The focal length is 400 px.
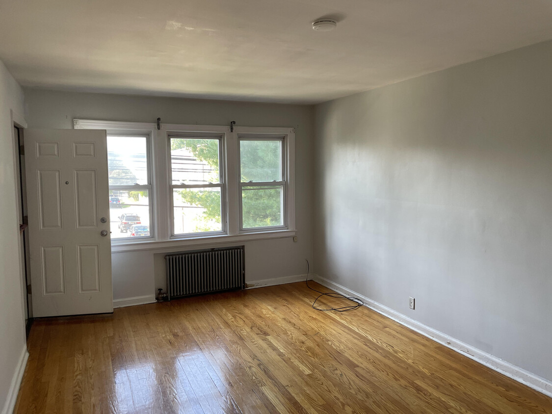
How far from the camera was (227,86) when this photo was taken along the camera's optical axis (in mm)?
3965

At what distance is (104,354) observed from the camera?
3359mm

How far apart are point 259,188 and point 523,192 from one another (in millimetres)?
3159

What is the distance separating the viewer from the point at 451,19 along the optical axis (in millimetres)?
2180

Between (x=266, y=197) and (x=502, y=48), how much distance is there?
324 cm

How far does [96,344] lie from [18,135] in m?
2.15

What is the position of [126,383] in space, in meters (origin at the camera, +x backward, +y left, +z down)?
(-2.91, 1.09, 1.29)

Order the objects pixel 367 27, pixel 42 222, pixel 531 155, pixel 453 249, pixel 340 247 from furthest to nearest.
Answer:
pixel 340 247
pixel 42 222
pixel 453 249
pixel 531 155
pixel 367 27

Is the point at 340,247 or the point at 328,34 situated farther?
the point at 340,247

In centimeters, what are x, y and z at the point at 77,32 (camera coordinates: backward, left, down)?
(-232, 116, -101)

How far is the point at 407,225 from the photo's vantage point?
3.89 meters

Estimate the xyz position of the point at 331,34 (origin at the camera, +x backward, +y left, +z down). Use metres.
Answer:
(-2.41, -0.34, -1.04)

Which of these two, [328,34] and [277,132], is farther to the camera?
[277,132]

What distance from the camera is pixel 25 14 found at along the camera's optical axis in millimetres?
2033

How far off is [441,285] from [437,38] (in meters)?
2.10

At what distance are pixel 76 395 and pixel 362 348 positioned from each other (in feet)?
7.41

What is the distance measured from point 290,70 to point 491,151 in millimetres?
1715

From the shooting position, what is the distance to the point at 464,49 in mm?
2781

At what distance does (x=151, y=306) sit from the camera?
4.58 m

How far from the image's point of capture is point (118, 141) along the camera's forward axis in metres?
4.52

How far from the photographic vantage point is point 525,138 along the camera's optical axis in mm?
2818

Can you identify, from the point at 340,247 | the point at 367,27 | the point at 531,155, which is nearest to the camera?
the point at 367,27

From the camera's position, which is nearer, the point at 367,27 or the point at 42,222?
the point at 367,27
